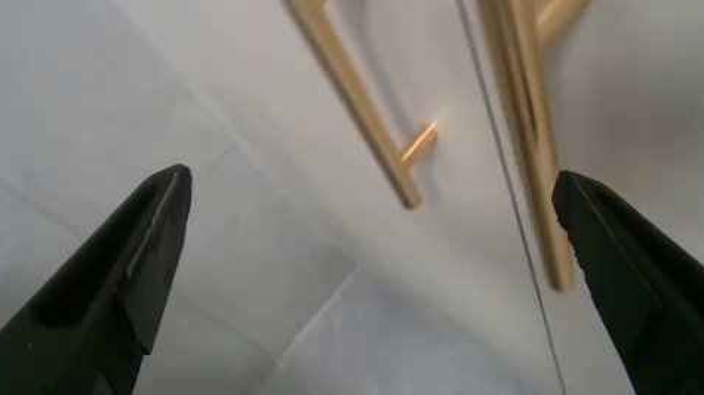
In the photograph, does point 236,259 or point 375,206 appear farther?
point 236,259

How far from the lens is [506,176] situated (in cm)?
25.8

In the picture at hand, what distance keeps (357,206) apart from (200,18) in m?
0.244

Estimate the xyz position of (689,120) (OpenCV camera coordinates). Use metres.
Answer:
(0.105, -0.024, 0.152)

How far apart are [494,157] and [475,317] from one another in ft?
1.211

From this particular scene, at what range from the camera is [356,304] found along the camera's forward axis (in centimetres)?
92.9

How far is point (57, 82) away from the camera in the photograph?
49.2 centimetres

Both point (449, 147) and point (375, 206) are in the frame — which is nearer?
point (449, 147)

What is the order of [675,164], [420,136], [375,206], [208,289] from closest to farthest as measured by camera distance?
[675,164] → [420,136] → [375,206] → [208,289]

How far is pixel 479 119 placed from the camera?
23.1 centimetres

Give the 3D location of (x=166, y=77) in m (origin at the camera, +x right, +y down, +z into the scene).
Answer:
(-0.216, -0.140, 0.557)

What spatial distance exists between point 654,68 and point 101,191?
575mm

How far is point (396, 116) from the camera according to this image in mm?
286

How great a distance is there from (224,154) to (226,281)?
8.27 inches

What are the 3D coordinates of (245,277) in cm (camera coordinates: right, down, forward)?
(-16.7, 12.5, 75.5)

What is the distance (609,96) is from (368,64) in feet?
0.415

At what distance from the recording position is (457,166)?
0.286 metres

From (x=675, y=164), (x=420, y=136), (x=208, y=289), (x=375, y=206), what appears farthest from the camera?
(x=208, y=289)

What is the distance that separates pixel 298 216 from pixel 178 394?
0.352m

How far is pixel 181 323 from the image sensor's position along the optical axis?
0.719 m

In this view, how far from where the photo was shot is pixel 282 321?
842mm

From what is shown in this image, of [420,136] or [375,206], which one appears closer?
[420,136]

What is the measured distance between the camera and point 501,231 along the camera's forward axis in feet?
1.047
